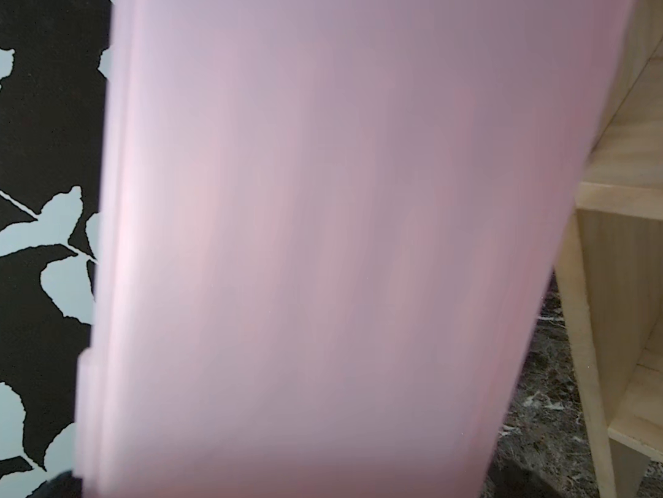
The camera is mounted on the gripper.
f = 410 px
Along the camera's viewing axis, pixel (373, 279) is 3 inches out.
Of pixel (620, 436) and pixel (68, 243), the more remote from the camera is pixel (68, 243).
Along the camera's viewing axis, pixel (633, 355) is 13 inches out.
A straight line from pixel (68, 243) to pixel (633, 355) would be 21 inches long.
